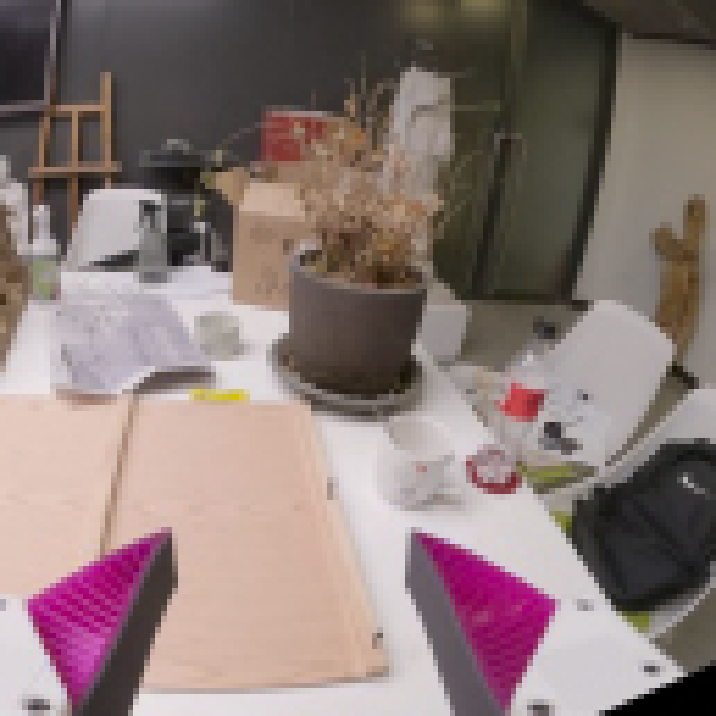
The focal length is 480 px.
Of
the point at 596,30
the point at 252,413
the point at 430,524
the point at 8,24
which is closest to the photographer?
the point at 430,524

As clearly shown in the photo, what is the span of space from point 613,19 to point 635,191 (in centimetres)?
153.4

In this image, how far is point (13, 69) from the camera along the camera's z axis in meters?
1.664

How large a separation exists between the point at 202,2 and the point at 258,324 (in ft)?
6.992

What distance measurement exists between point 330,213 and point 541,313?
11.238 ft

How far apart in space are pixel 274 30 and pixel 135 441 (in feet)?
8.077

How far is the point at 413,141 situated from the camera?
2257mm

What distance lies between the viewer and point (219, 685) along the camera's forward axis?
336 mm

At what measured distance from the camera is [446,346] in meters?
2.623

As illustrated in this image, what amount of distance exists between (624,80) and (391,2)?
2323 millimetres

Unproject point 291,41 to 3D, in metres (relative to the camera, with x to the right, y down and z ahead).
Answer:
(-0.311, -1.737, 2.231)

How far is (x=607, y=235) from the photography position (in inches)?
147.86

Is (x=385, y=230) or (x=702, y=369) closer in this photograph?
(x=385, y=230)

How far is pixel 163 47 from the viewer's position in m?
2.010

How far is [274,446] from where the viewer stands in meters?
0.655

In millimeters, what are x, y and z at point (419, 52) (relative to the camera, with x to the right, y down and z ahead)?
(424, -1827, 2488)

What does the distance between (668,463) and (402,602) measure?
32.05 inches

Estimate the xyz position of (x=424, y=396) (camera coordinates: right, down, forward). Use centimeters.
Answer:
(11.8, 6.8, 84.8)

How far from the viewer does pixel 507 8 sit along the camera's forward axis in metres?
2.649

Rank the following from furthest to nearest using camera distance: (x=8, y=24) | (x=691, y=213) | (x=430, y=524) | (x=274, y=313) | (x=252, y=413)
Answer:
(x=691, y=213) > (x=8, y=24) > (x=274, y=313) > (x=252, y=413) > (x=430, y=524)

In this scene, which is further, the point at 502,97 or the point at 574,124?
the point at 574,124

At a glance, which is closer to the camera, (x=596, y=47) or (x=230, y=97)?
(x=230, y=97)

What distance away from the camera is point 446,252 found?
348.6cm
